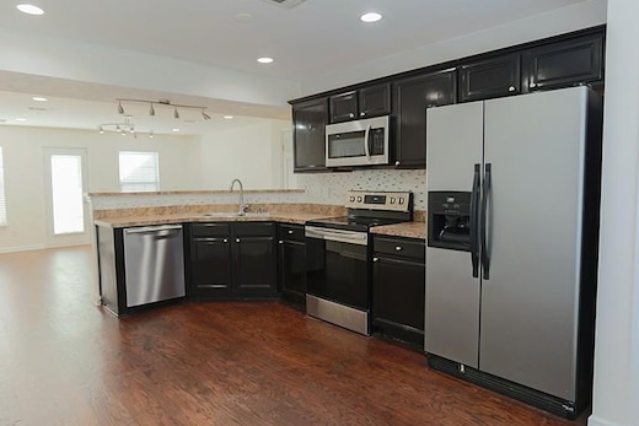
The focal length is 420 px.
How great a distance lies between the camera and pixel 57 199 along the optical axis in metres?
8.48

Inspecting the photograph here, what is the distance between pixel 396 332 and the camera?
3.38 metres

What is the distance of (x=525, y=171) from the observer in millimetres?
2394

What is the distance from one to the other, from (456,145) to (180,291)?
323 centimetres

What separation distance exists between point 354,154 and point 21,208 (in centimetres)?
734

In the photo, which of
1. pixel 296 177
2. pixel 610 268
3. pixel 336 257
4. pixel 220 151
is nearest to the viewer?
pixel 610 268

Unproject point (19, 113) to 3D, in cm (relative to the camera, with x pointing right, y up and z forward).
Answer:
(-477, 158, 661)

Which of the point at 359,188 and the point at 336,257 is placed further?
the point at 359,188

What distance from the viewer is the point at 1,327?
3.83 meters

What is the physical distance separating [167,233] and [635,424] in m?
3.95

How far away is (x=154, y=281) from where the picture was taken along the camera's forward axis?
4290 mm

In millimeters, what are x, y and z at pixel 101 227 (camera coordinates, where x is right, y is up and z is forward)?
(-2270, -153, 4348)

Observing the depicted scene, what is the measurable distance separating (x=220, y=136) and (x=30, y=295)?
5.64 metres

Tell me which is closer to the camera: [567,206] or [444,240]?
[567,206]

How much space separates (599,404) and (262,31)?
132 inches

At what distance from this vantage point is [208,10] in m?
2.96

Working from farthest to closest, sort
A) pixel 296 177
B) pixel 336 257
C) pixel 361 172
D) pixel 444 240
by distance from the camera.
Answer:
pixel 296 177, pixel 361 172, pixel 336 257, pixel 444 240

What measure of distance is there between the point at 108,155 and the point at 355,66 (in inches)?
268

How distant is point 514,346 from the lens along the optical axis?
2496mm

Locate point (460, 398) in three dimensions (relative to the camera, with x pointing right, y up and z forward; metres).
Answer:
(0.85, -1.12, 2.55)

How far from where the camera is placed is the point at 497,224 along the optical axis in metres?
2.53

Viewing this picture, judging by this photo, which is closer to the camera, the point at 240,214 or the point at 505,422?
the point at 505,422

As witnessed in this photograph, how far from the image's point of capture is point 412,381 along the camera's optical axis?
2.77m
